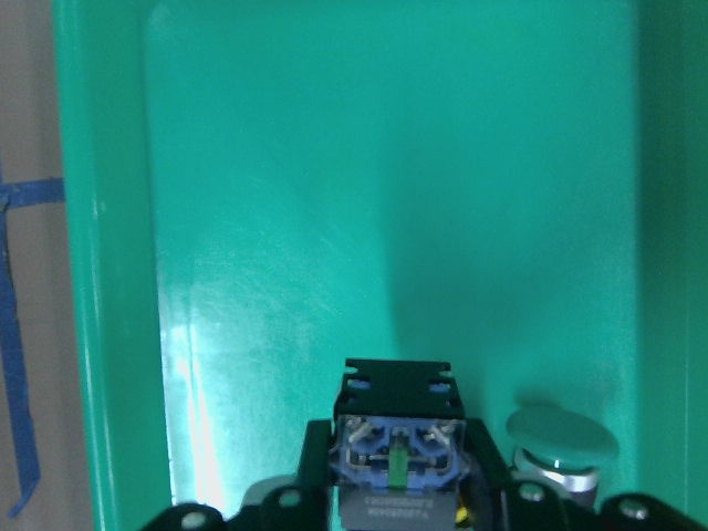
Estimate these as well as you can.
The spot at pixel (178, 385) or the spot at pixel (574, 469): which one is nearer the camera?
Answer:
the spot at pixel (574, 469)
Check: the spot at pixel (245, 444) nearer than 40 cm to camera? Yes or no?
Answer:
yes
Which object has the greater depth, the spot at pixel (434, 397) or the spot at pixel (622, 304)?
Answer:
the spot at pixel (622, 304)
